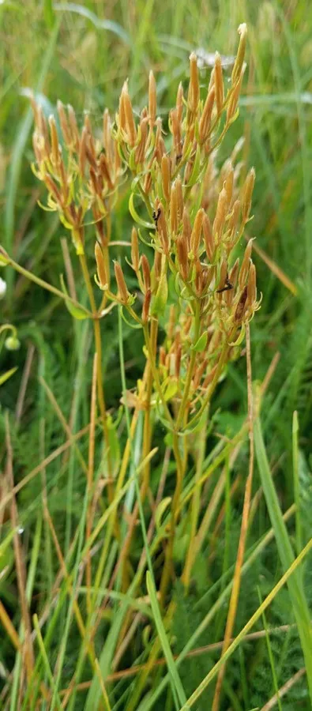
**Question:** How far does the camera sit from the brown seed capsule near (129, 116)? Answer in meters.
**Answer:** 0.152

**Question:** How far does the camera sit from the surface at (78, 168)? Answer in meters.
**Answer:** 0.174

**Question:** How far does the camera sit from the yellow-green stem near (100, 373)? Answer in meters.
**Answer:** 0.187

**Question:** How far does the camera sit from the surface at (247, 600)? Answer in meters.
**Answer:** 0.186

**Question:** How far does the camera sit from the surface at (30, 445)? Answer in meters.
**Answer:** 0.219

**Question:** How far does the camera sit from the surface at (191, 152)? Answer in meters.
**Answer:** 0.155

